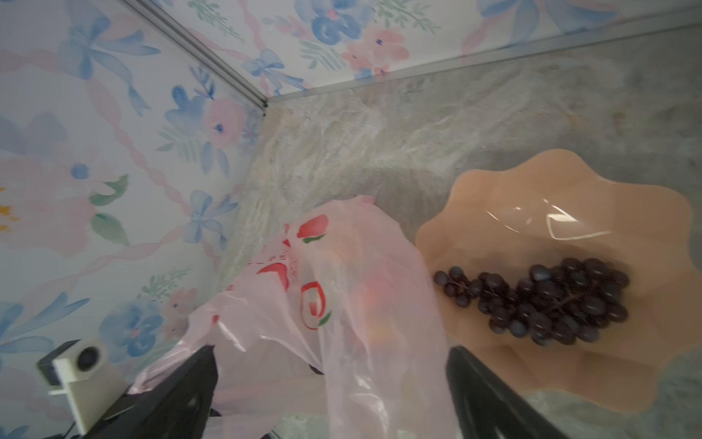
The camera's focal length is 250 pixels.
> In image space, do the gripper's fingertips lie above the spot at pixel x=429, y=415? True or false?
True.
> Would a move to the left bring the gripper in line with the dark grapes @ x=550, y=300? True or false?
False.
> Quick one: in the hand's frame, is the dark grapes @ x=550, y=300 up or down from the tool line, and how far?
It's 10.8 cm down in the gripper's frame.
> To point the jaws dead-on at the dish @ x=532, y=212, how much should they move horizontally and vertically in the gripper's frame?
It's 25.8 cm right and 4.9 cm down in the gripper's frame.
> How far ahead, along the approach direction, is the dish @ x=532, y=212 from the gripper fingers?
Something like 23.3 cm.
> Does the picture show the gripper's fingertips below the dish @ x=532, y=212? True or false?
True.
